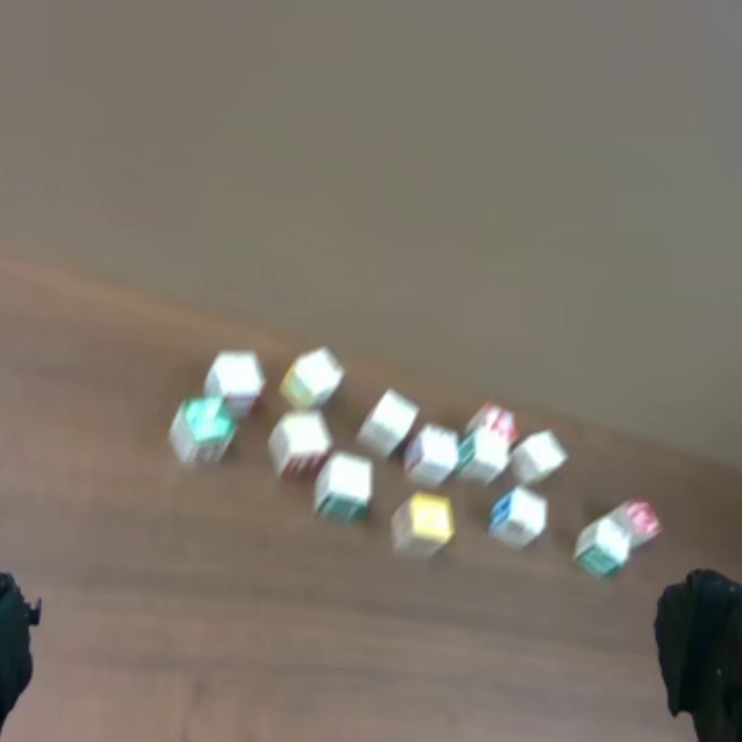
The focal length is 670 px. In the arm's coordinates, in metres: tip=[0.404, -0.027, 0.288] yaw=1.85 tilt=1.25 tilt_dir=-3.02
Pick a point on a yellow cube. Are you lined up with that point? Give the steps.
Yellow cube: pixel (421, 522)
Spot straight below the gripper: below the picture
Error right in the picture ≈ 0.184 m
Error up in the picture ≈ 0.206 m
Picture right, in the arm's axes = (cos(yaw), sin(yaw)) = (cos(1.85), sin(1.85)) = (-0.276, 0.961)
Picture up, in the arm's axes = (-sin(yaw), cos(yaw)) = (-0.961, -0.276)
Move = error right * picture right + error up * picture up = 0.184 * (-0.276, 0.961) + 0.206 * (-0.961, -0.276) = (-0.249, 0.120) m
Target = tip + move = (0.404, -0.027) + (-0.249, 0.120) = (0.155, 0.093) m
Distance to move = sqrt((-0.249)^2 + 0.120^2) = 0.276 m
Lined up (within 0.02 m)? 0.276 >= 0.02, so no
